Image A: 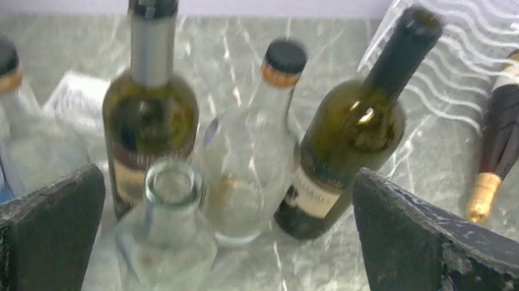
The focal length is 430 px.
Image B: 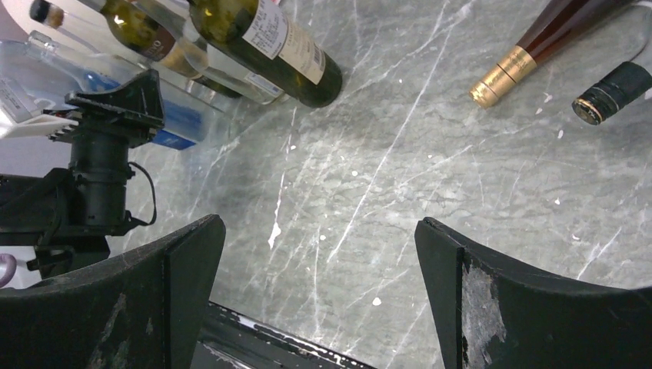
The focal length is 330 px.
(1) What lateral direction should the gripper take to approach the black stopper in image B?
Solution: right
